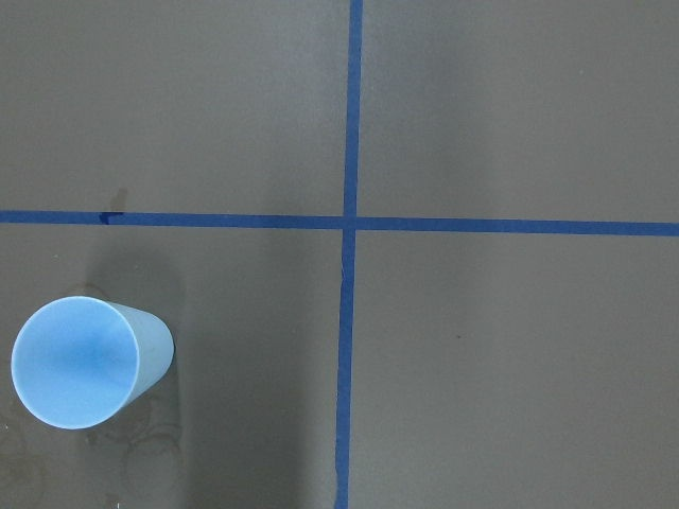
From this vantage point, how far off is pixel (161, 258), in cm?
about 37.3 cm
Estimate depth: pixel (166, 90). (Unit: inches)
about 15.2 in
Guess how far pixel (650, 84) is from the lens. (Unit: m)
about 0.373 m
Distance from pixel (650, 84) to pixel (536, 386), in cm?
about 24.6 cm
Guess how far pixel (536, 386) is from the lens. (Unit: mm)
about 354 mm
